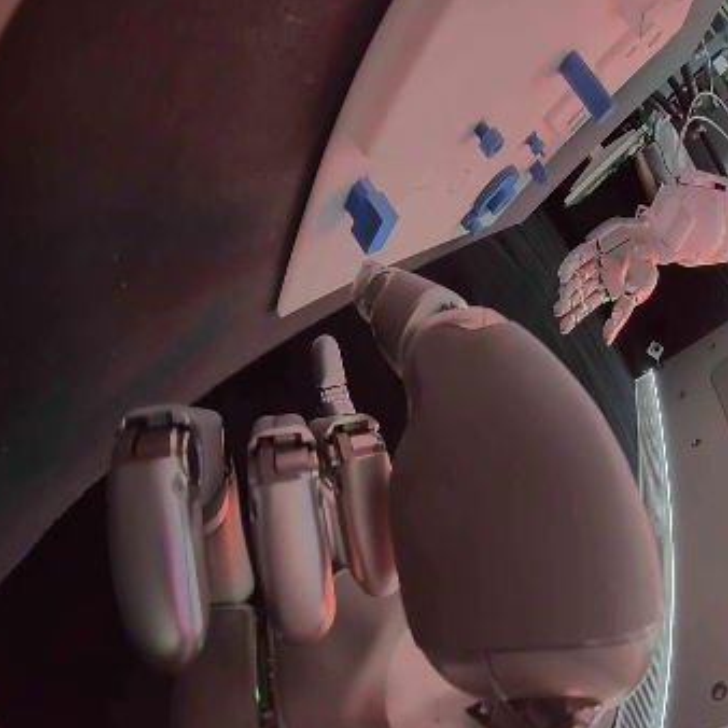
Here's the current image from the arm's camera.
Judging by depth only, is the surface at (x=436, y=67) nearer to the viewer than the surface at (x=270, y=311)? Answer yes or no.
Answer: yes
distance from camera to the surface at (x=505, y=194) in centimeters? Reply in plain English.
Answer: 27.0 centimetres or so.
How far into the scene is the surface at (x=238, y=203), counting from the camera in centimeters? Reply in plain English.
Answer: 10.9 centimetres.
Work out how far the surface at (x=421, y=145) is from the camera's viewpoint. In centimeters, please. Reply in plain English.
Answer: 11.9 centimetres.
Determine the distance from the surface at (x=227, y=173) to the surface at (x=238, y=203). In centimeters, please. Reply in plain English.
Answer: 1.5 centimetres
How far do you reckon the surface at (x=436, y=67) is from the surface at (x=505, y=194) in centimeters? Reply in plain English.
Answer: It comes to 23.4 centimetres.
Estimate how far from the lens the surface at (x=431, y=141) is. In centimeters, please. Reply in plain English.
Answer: 12.2 centimetres from the camera.
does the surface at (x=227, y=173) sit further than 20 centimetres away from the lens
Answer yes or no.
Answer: no
